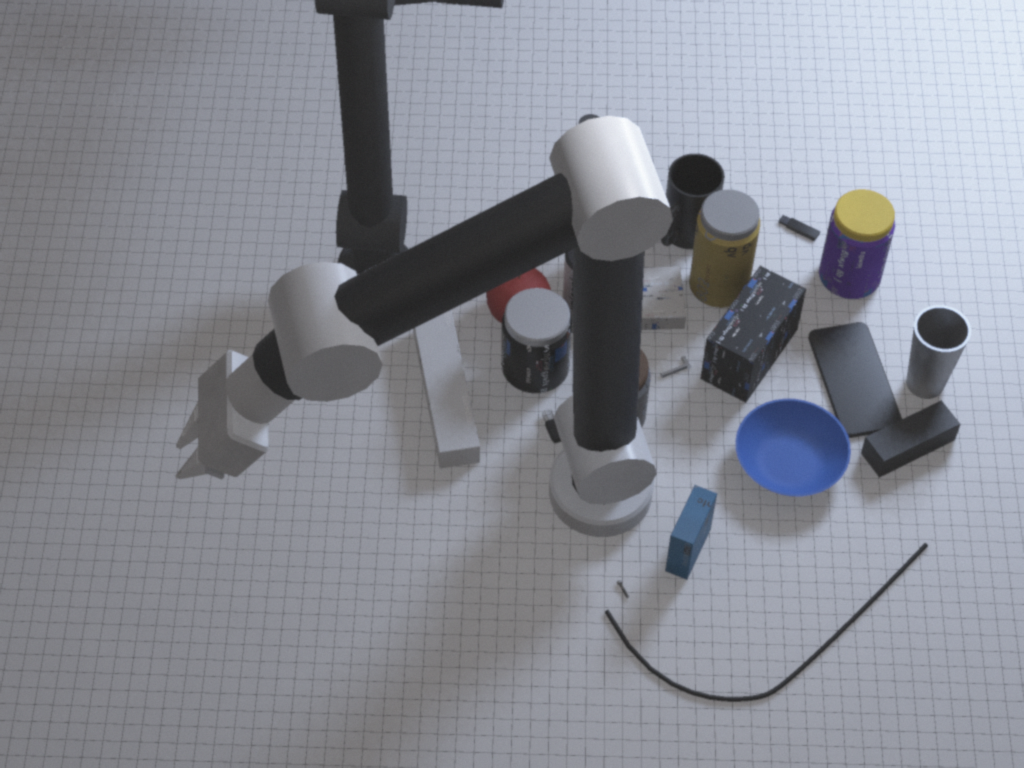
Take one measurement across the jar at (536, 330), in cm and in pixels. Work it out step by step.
True size ≈ 13.0 cm
Endpoints: (534, 393), (538, 288)
Apparent size = sqrt((538 - 534)^2 + (393 - 288)^2) = 105 px
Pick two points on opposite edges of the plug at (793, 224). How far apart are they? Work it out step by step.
True size ≈ 5.2 cm
Endpoints: (780, 218), (817, 236)
Apparent size = sqrt((817 - 780)^2 + (236 - 218)^2) = 41 px
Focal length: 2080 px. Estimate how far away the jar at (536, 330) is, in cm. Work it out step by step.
Distance = focal length * true size / apparent size = 2080 * 13.0 / 105 = 257.5 cm
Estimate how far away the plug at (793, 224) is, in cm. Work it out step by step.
Distance = focal length * true size / apparent size = 2080 * 5.2 / 41 = 263.8 cm
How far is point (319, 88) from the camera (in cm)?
277.3
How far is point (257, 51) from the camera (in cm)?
280.9
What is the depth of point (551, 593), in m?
2.355
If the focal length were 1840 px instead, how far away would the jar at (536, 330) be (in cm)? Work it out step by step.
Distance = focal length * true size / apparent size = 1840 * 13.0 / 105 = 227.8 cm
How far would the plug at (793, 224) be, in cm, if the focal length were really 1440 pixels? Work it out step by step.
Distance = focal length * true size / apparent size = 1440 * 5.2 / 41 = 182.6 cm
